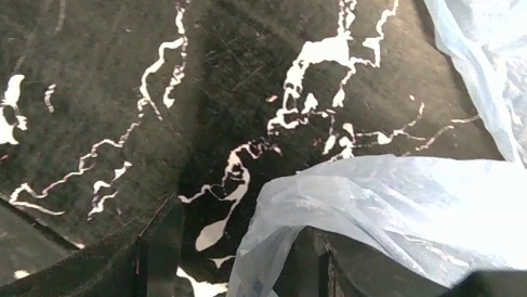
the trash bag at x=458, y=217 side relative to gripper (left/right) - right
